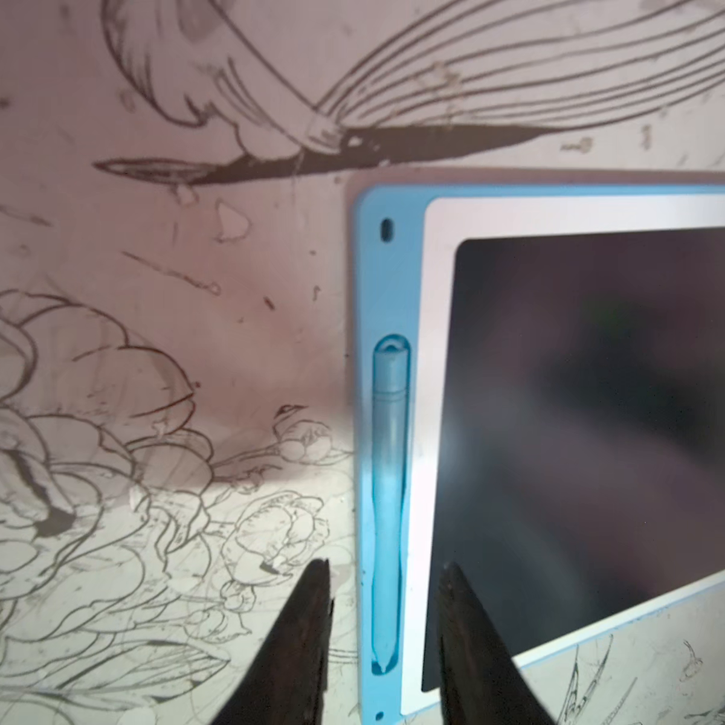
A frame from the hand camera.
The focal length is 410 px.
In the wrist camera frame, the gripper points at the stylus @ (391, 353) by going up.
The left-right offset of the drawing tablet @ (632, 360) with respect to the end effector is 8 cm right.
Along the tool axis, the drawing tablet @ (632, 360) sits beyond the tool tip by 6 cm.
In the camera picture, the jaws need to travel toward the drawing tablet @ (632, 360) by going up.
Counting only the direction the gripper points, the stylus @ (391, 353) is ahead of the jaw tips by 3 cm.
